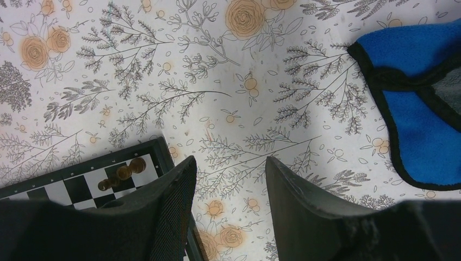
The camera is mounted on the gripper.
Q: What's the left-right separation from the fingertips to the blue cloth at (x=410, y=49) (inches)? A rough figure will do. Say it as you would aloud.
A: Right by five inches
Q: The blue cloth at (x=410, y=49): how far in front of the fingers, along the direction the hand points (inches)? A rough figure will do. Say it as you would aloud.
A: Three inches
